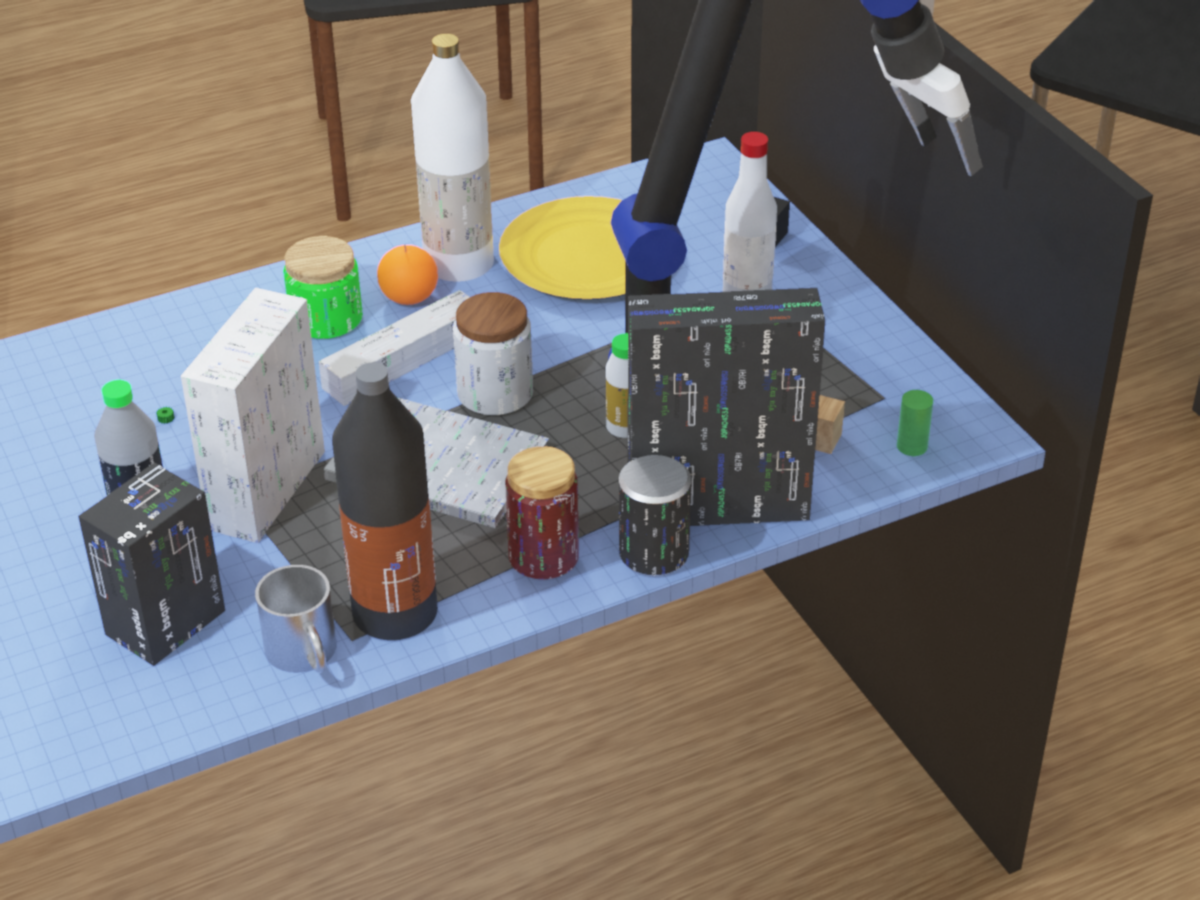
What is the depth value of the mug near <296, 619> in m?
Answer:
2.05
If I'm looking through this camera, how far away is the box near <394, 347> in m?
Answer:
2.43
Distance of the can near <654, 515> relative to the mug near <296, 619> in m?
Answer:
0.38
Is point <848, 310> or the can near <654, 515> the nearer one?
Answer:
can near <654, 515>
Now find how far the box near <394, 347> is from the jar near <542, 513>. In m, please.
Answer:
0.40
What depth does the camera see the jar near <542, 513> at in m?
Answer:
2.12
